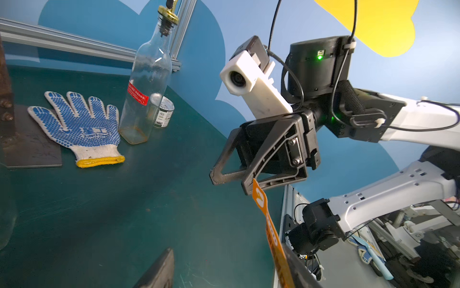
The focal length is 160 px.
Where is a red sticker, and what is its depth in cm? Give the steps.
Position in the image: (138, 93)
Edge pixels: (128, 87), (147, 102)
Size in pixels = √((147 - 128)² + (102 - 87)²) = 24 px
Physical size ≈ 4.5 cm
Depth = focal length · physical size / size in pixels = 160 · 4.5 / 24 = 30.0 cm
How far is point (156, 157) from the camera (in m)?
0.387
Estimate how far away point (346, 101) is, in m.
0.216
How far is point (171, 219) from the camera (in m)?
0.307
